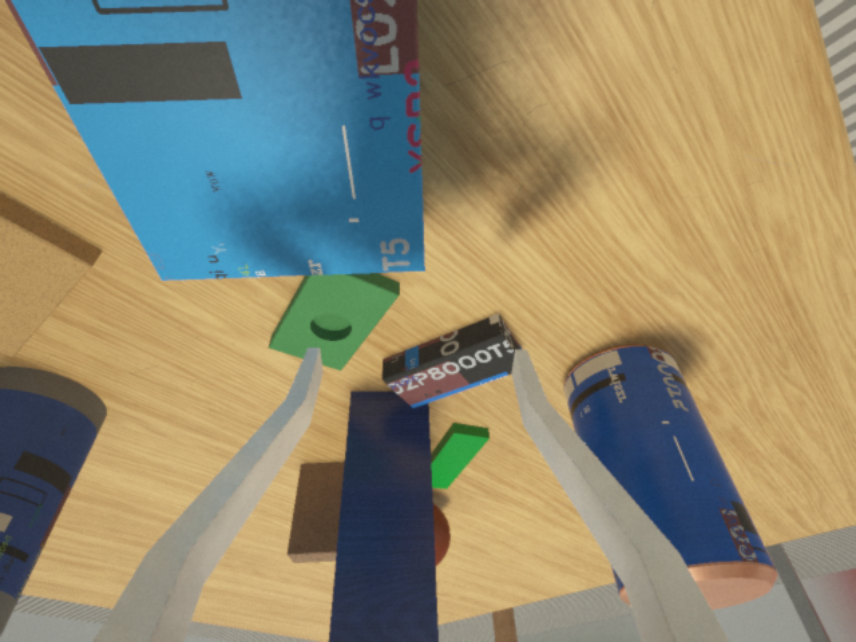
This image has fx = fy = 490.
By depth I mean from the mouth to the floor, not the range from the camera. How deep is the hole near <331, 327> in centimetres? 0.7
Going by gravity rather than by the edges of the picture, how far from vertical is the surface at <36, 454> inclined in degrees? 0
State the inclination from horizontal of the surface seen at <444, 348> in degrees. 89
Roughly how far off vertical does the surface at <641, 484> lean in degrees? 0
